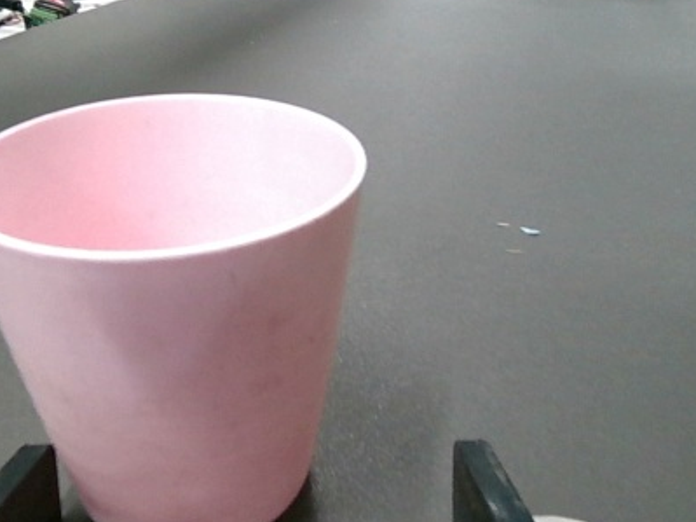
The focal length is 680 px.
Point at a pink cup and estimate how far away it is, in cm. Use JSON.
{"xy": [175, 357], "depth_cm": 10.8}
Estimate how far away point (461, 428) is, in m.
0.177
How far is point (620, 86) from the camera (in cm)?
44.9
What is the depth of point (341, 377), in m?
0.194
